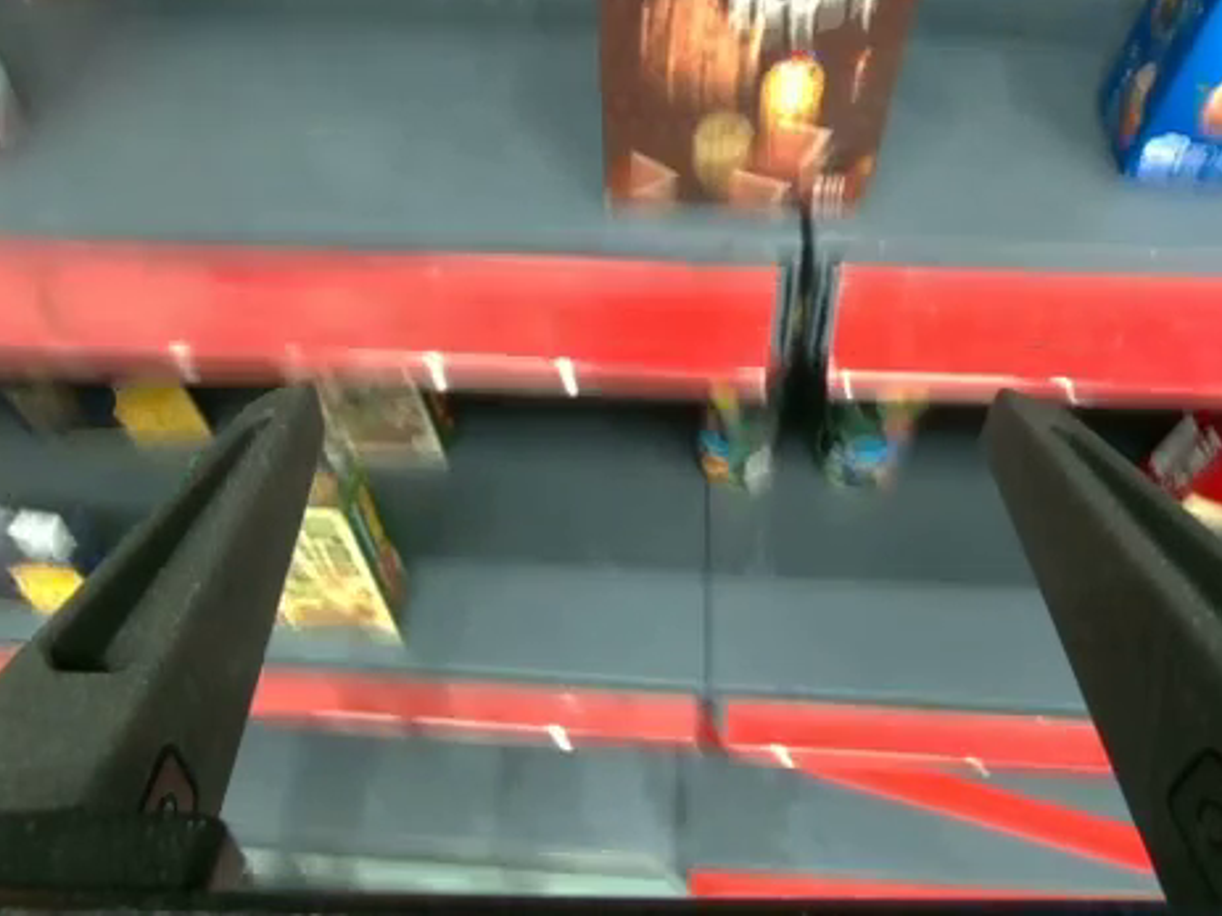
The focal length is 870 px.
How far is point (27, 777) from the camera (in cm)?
6.3
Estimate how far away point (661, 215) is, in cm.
30.8
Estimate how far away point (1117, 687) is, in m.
0.091
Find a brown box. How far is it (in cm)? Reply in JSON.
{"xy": [750, 48], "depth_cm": 27.2}
